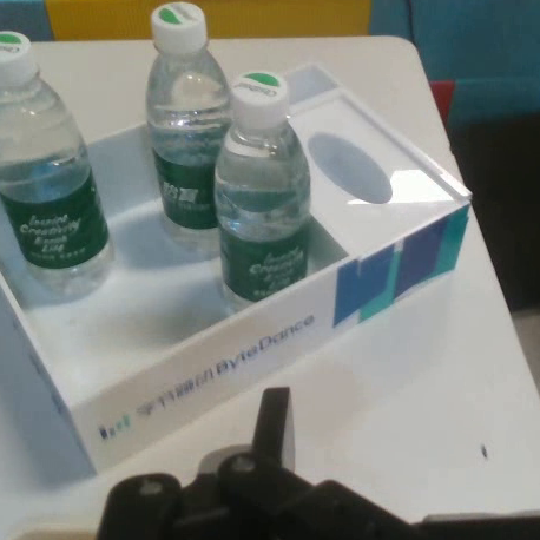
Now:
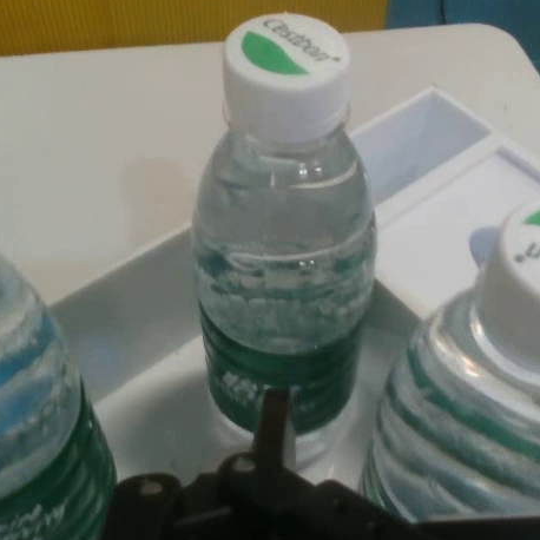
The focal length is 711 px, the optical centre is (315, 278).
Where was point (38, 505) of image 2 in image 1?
[66, 214]
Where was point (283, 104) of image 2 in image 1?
[175, 37]
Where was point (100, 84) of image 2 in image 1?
[136, 55]
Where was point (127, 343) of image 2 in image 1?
[124, 182]
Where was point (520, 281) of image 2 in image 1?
[236, 97]
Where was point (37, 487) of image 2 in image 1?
[66, 203]
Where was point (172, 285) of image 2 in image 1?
[150, 152]
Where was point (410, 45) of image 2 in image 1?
[343, 45]
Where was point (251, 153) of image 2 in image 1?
[165, 60]
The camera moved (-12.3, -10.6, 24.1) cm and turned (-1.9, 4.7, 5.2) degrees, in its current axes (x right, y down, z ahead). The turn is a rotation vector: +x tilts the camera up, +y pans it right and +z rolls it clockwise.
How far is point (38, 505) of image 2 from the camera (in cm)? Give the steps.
In image 1: (66, 214)
Lens distortion: small
With the camera's turn undone = (66, 214) rotated by (1.9, -4.7, -5.2) degrees = (-9, 214)
Shift in y = 214 - 505 = -291 px
Pixels from centre = 214 - 278 = -64 px
Depth = (focal length * move down - pixels from centre * move ahead) / shift = (711 * (-10.6) - (-64) * 24.1) / (-291) = (-7536.6 - (-1542.4)) / (-291) = -5994.2 / (-291) = 20.6 cm
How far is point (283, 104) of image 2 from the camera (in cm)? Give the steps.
In image 1: (175, 37)
Lens distortion: small
With the camera's turn undone = (175, 37) rotated by (1.9, -4.7, -5.2) degrees = (88, 22)
Shift in x = 88 - 283 = -195 px
Pixels from centre = 88 - 315 = -227 px
Depth = (focal length * move right - pixels from centre * move ahead) / shift = (711 * (-12.3) - (-227) * 24.1) / (-195) = (-8745.3 - (-5470.7)) / (-195) = -3274.6 / (-195) = 16.8 cm
